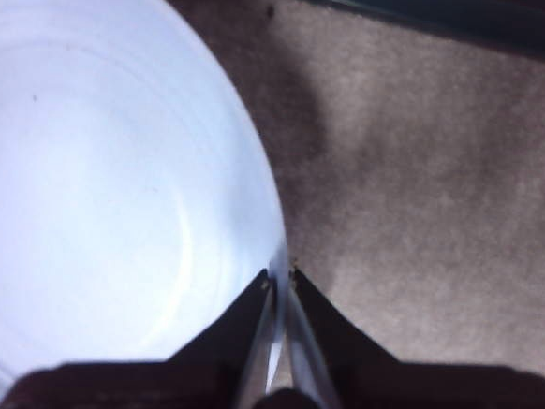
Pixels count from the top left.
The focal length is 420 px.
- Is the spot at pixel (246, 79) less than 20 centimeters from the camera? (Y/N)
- Y
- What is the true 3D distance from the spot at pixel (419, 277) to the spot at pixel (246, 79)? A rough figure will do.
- 9 centimeters
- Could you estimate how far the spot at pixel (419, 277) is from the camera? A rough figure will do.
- 14 centimeters
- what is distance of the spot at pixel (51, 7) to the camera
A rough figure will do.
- 14 centimeters
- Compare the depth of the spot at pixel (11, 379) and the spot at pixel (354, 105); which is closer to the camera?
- the spot at pixel (354, 105)
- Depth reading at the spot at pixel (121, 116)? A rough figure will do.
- 15 centimeters
